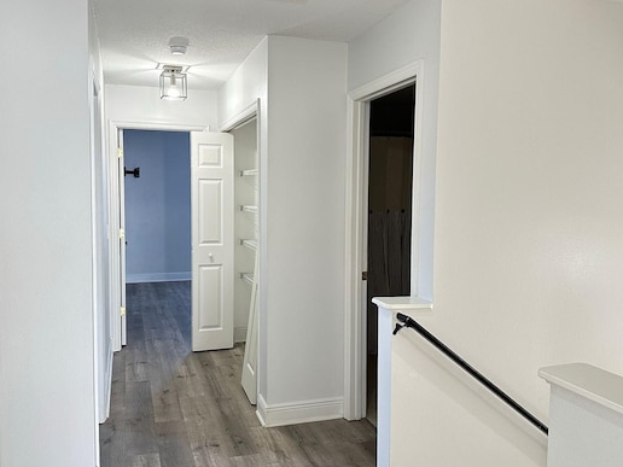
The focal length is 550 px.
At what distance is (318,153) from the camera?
3327mm

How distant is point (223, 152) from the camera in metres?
4.79

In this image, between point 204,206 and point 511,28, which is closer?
point 511,28

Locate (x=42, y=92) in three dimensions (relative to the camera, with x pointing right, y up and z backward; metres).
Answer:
(-1.04, 0.55, -2.08)

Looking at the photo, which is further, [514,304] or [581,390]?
[514,304]

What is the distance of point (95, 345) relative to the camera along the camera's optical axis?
264 cm

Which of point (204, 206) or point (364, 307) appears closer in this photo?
point (364, 307)

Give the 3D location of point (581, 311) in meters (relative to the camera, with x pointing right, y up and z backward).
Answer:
(1.36, -0.40, -2.80)

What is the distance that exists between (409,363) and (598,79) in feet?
5.52

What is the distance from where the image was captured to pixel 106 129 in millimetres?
4663

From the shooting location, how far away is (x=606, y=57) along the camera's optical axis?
2.75m

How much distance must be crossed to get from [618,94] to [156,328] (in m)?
4.57

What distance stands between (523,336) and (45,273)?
217 cm

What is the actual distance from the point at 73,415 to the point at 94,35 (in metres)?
2.01

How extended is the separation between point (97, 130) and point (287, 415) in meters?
2.11

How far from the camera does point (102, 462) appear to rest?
113 inches

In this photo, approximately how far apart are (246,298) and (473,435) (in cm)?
292

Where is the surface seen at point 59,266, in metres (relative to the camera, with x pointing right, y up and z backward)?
(-1.02, -0.13, -2.18)

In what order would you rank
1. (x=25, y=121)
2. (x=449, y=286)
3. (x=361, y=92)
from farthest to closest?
(x=361, y=92), (x=449, y=286), (x=25, y=121)

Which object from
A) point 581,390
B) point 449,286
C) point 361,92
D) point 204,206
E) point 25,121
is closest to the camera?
point 581,390

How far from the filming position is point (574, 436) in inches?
55.8

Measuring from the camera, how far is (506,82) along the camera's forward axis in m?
2.56

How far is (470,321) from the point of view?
2.57 meters
